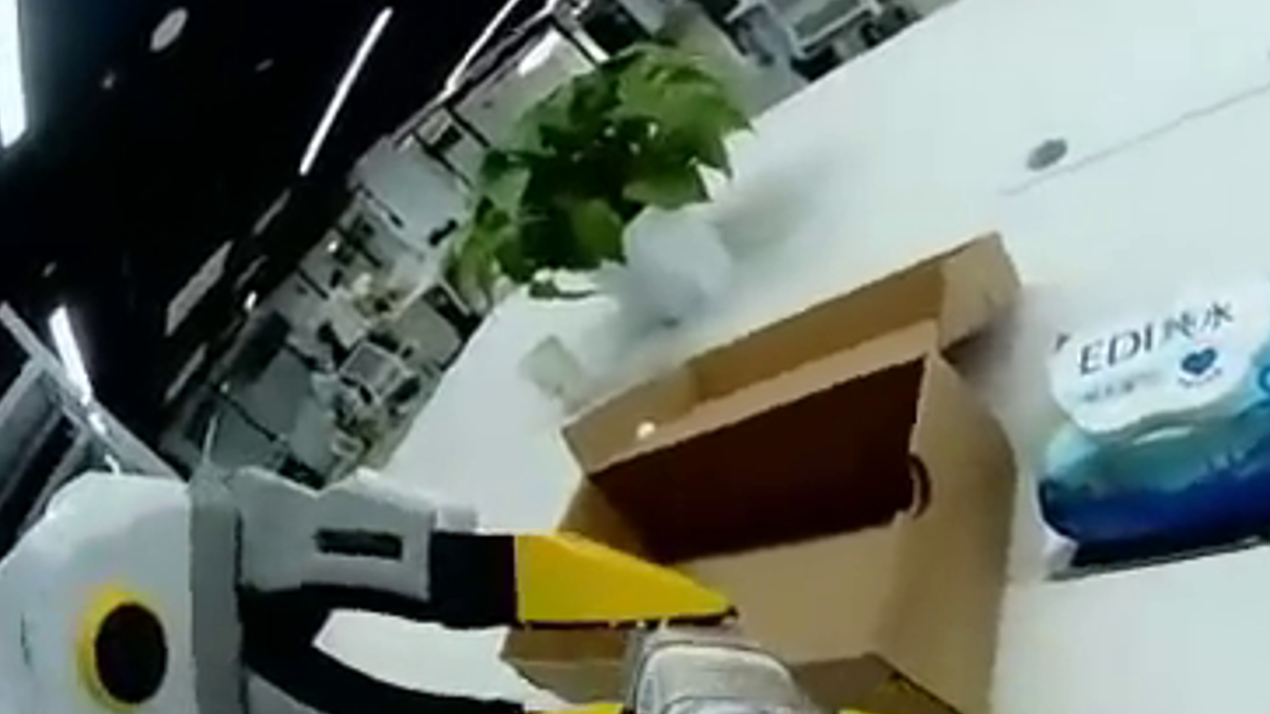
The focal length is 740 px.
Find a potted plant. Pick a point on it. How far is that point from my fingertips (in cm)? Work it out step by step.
Where the fingertips would meet: at (793, 672), depth ≈ 12.8 cm
Potted plant: at (589, 197), depth ≈ 73.8 cm
Ahead = object depth - fingertip depth = 73.8 - 12.8 = 61.0 cm
Right of the fingertips ≈ -15.8 cm
Down from the fingertips ≈ -23.3 cm
Straight-line distance = √(ahead² + right² + down²) = √(61.0² + (-15.8)² + (-23.3)²) = 67.2 cm
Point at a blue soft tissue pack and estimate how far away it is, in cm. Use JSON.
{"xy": [1219, 414], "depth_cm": 22.9}
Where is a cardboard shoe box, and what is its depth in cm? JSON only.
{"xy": [820, 470], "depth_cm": 42.4}
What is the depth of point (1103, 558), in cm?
29.6
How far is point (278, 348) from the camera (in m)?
5.758
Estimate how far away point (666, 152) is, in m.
0.769
